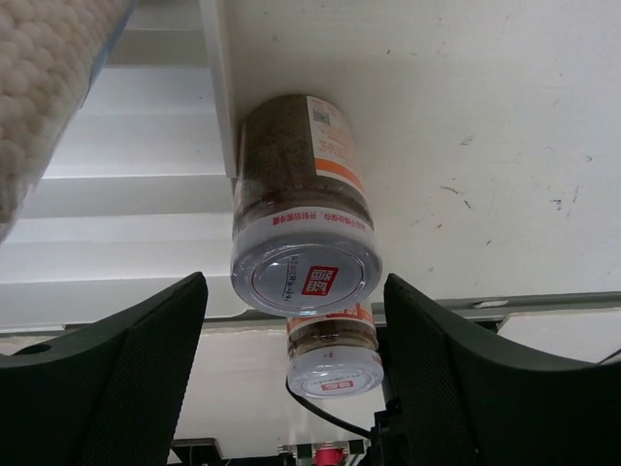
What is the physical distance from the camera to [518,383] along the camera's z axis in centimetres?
5.2

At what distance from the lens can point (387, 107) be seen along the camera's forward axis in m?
0.201

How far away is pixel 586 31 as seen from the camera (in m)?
0.179

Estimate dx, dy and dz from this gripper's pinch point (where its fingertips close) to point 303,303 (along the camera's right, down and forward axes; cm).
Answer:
(0.3, 1.1, 1.4)

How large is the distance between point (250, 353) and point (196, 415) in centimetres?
23.7

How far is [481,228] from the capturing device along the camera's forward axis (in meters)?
0.285

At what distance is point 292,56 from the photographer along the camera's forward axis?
6.95 inches

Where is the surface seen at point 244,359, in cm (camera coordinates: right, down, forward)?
(-7.4, 13.4, 42.0)

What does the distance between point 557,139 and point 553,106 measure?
0.026m

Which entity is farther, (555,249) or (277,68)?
(555,249)

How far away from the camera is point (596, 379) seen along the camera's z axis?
0.042m

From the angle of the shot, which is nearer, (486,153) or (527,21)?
(527,21)

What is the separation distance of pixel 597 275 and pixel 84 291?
0.444 m

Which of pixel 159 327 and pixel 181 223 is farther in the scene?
pixel 181 223

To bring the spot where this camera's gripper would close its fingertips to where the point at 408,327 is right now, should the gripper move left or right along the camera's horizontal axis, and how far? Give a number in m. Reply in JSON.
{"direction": "right", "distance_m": 0.035}

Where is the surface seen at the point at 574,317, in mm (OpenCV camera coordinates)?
(288, 86, 409)

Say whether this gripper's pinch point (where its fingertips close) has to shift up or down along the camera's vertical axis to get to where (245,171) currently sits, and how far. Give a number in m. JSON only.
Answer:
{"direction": "up", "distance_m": 0.048}

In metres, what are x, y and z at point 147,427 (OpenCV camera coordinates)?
(-0.042, 0.048, 0.096)

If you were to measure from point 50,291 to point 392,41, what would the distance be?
0.288 meters

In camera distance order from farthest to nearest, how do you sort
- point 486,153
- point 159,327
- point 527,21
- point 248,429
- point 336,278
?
point 248,429 → point 486,153 → point 527,21 → point 336,278 → point 159,327

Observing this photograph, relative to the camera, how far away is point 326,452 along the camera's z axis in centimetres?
78.6

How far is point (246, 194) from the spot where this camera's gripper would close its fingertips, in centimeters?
4.4

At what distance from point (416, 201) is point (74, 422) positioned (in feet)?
0.752

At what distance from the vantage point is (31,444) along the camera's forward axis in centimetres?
6.0

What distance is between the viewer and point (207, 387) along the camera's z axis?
481 mm

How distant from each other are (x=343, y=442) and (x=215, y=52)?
0.823 m

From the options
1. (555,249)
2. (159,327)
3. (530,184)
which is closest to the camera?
(159,327)
